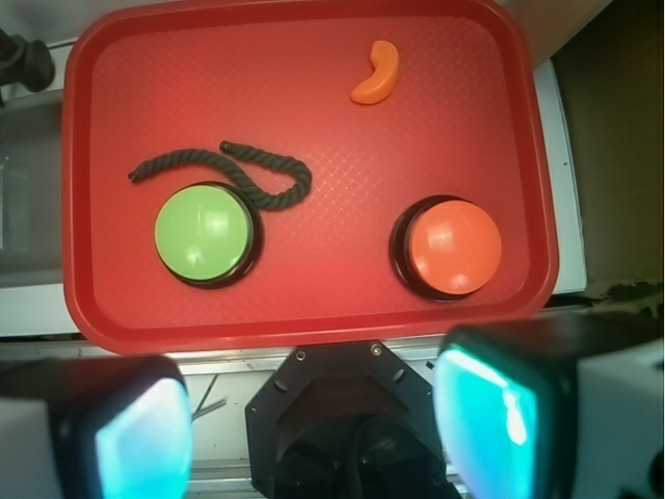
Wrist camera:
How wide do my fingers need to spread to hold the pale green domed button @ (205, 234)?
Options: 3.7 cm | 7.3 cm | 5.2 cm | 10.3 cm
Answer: 7.3 cm
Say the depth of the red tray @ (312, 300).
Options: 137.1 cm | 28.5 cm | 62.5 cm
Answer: 28.5 cm
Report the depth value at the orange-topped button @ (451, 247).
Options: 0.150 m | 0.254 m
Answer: 0.254 m
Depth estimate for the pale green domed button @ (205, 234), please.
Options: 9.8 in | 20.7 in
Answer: 9.8 in
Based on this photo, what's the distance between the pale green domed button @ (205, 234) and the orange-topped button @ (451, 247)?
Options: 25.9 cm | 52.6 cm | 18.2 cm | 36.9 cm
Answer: 18.2 cm
